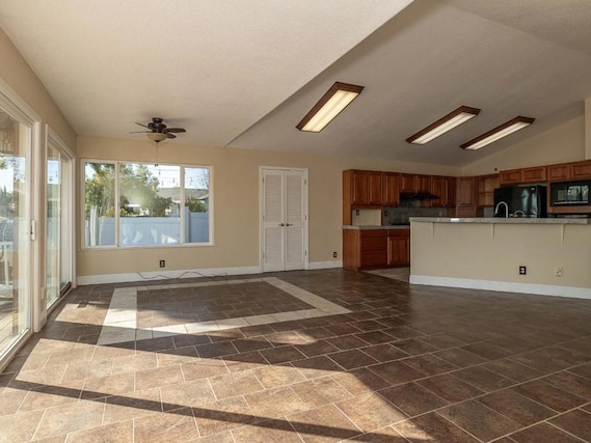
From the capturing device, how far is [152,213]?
5.70 metres

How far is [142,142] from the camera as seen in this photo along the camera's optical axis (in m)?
5.57

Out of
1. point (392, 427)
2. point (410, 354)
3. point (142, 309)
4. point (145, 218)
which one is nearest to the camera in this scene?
point (392, 427)

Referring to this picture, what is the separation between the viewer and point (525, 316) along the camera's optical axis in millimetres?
3659

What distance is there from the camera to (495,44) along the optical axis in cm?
414

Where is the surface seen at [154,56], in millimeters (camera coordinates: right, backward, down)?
(-1255, -2884, -1464)

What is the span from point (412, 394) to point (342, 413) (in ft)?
1.65

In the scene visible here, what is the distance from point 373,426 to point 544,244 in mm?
4270

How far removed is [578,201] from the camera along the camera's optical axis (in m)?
6.03

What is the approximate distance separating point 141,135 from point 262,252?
2.99m

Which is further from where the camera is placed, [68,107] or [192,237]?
[192,237]

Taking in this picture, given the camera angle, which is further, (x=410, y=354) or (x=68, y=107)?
(x=68, y=107)

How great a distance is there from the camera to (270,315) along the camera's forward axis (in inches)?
144

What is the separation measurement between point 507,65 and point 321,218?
3.94 meters

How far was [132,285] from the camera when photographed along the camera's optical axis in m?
5.12

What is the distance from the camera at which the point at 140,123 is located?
4603mm

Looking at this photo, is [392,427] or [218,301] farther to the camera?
[218,301]

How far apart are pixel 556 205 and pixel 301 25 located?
6.28 meters

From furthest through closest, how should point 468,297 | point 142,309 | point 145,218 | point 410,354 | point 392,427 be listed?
point 145,218 > point 468,297 > point 142,309 > point 410,354 > point 392,427

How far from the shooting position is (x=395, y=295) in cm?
466

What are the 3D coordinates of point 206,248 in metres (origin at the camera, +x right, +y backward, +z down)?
(-1.65, -6.03, 0.50)

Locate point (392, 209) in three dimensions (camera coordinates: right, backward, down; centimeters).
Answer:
(229, -794, -30)

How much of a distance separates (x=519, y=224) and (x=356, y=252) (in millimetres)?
2833
